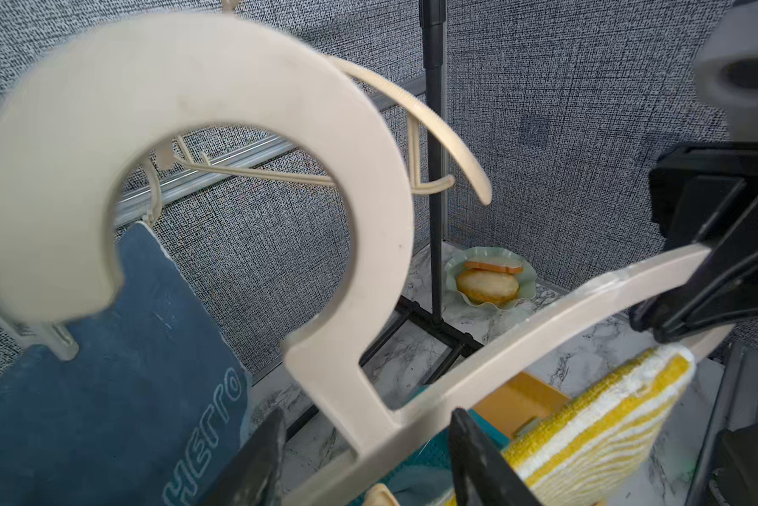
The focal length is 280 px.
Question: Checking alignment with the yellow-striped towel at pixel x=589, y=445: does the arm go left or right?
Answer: Pretty sure it's right.

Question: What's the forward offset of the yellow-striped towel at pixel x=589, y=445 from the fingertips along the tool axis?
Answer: 2.1 cm from the fingertips.

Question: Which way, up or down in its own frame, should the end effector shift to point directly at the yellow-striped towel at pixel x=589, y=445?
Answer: The gripper should go down.

